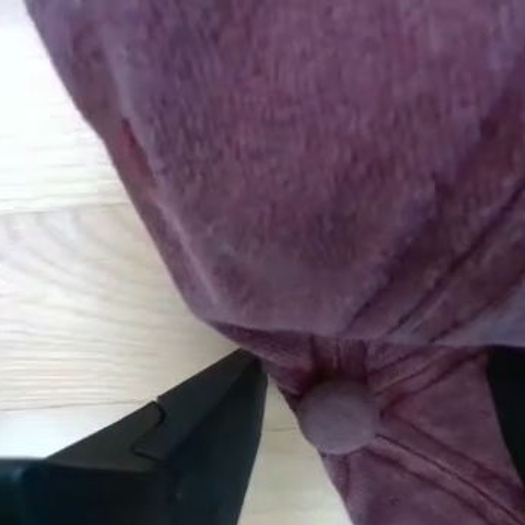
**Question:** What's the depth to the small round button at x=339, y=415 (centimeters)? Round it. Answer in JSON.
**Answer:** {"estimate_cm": 10}

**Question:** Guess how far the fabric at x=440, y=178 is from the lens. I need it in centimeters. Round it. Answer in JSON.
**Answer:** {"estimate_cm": 6}

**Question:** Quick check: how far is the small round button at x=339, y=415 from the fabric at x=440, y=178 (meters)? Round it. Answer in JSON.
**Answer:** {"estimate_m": 0.05}

